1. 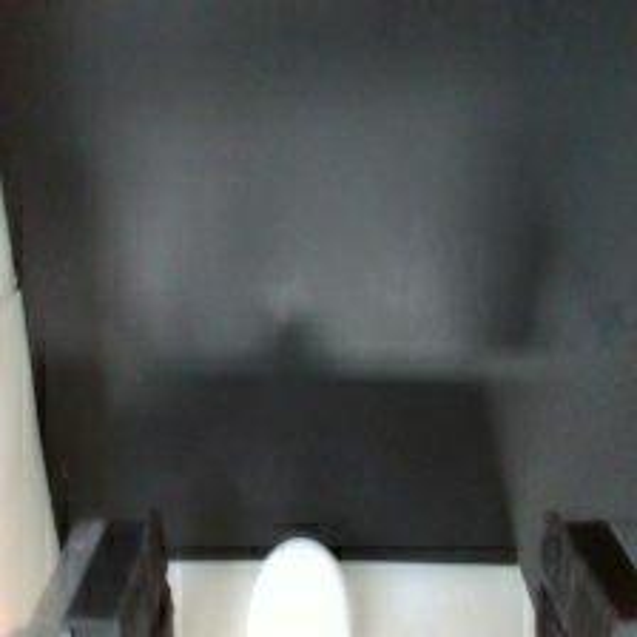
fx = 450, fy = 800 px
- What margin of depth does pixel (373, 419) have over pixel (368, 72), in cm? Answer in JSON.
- {"value_cm": 2.1}
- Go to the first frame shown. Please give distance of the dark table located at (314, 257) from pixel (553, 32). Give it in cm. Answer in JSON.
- {"value_cm": 4.8}
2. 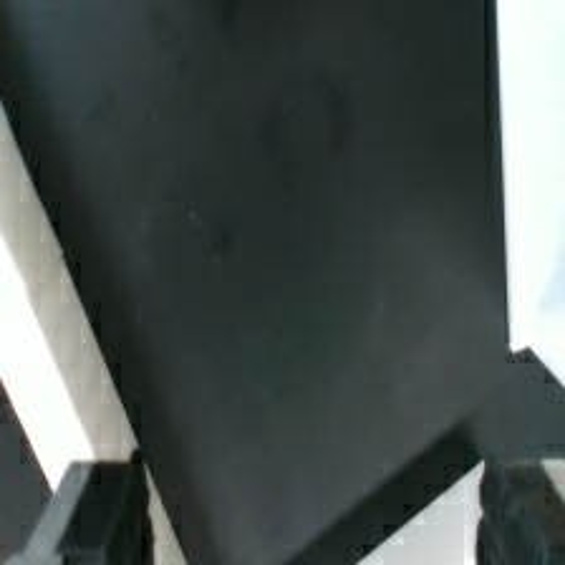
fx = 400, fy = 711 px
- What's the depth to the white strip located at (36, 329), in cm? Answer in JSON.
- {"value_cm": 15.3}
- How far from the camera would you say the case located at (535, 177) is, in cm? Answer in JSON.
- {"value_cm": 18.5}
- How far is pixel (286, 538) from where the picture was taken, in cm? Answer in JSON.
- {"value_cm": 21.1}
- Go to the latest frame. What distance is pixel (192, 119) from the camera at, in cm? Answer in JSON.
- {"value_cm": 17.2}
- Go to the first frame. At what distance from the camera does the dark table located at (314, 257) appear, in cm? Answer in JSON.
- {"value_cm": 8.9}
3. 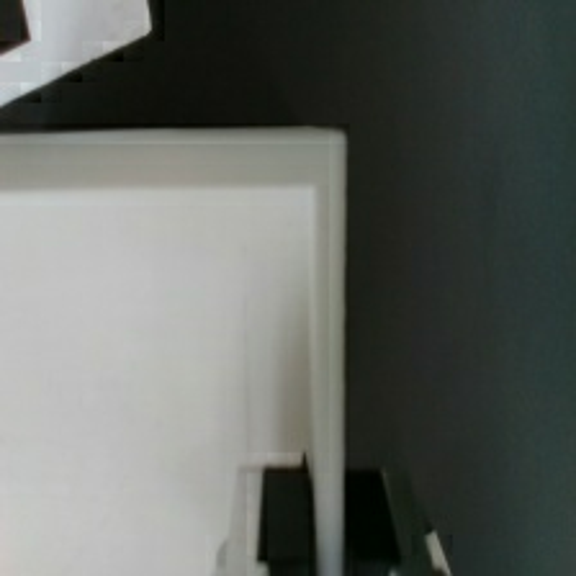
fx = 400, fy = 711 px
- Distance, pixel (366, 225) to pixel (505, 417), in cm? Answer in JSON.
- {"value_cm": 8.6}
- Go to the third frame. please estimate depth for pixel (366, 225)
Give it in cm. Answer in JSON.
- {"value_cm": 18.1}
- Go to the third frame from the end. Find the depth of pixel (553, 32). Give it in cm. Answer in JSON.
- {"value_cm": 7.9}
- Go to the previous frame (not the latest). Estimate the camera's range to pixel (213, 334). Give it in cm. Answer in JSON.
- {"value_cm": 19.0}
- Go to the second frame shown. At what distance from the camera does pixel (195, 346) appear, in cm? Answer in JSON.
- {"value_cm": 19.0}
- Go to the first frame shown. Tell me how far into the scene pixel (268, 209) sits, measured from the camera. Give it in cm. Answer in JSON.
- {"value_cm": 8.6}
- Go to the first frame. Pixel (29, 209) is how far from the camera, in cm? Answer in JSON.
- {"value_cm": 8.4}
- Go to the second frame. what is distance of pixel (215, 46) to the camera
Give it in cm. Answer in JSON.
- {"value_cm": 16.8}
